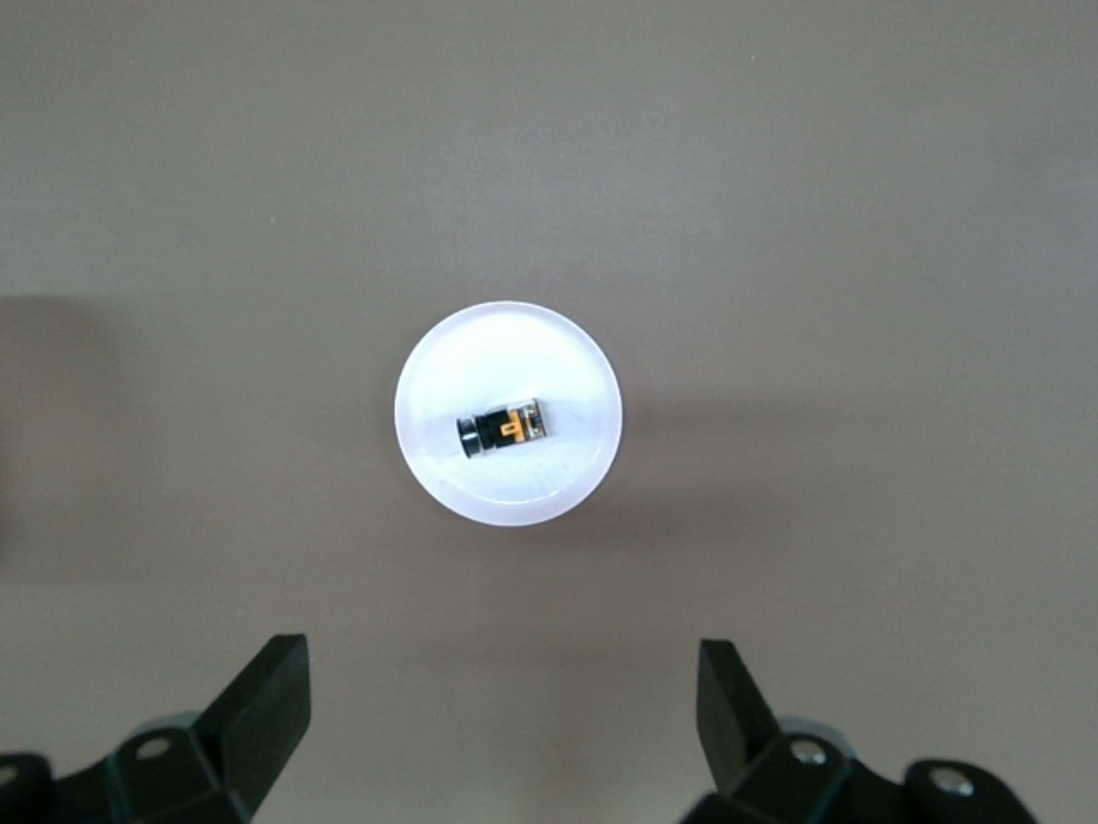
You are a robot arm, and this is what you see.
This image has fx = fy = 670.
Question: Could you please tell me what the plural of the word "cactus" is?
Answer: The plural of "cactus" is "cacti", although "cactuses" is also accepted.

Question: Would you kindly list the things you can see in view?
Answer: I can see a round white dish, a small black and orange part, a plain greyish-brown surface and two black gripper fingers.

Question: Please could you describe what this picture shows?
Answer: A small black and orange component sits in a round white dish on a plain surface, with the two open black fingers of a gripper at the bottom edge.

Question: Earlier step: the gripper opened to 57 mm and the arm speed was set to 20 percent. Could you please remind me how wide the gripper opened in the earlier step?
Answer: The gripper opened to 57 mm.

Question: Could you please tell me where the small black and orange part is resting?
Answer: It is resting on the round white dish.

Question: Confirm or deny: the small white plate at [508, 498] is wider than 20 inches. (yes/no)
Answer: no

